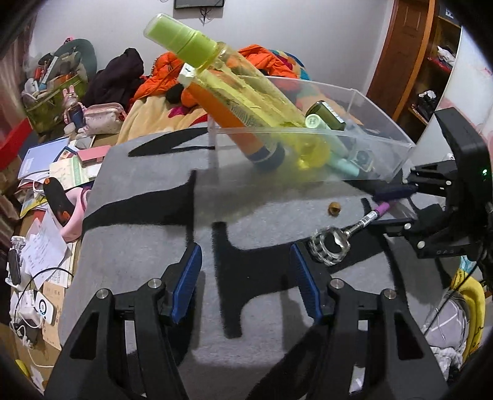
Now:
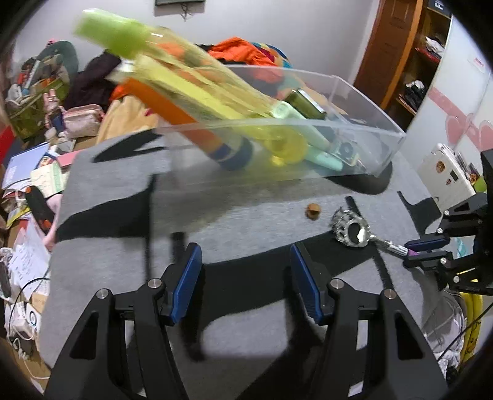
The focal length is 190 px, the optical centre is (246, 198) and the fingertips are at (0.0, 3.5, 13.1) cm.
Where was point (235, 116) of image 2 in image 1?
[274, 123]
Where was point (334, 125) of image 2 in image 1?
[353, 135]
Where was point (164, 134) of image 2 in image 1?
[210, 134]
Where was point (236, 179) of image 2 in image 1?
[268, 178]
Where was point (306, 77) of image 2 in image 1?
[326, 89]
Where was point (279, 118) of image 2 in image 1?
[310, 128]
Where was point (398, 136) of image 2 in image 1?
[408, 146]
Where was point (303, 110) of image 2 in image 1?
[326, 120]
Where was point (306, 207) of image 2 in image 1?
[329, 205]
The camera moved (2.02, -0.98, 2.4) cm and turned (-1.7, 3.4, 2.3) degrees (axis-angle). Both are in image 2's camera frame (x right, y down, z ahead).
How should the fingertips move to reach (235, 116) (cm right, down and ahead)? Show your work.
Match in image 1: (274, 123)
Lens distortion: too large to triangulate
Depth ≈ 12.2 cm
Right of the camera ≈ -0.8 cm
Down from the camera ≈ -5.7 cm
Offset = (right, down, depth) − fingertips = (-0.8, -5.7, 12.2) − (0.0, 3.5, 13.1) = (-0.8, -9.2, -0.9) cm
Between the fingers? no
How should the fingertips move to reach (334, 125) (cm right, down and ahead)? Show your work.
Match in image 1: (353, 135)
Lens distortion: too large to triangulate
Depth ≈ 13.5 cm
Right of the camera ≈ 7.2 cm
Down from the camera ≈ -6.0 cm
Offset = (right, down, depth) − fingertips = (7.2, -6.0, 13.5) − (0.0, 3.5, 13.1) = (7.2, -9.5, 0.4) cm
Between the fingers? no
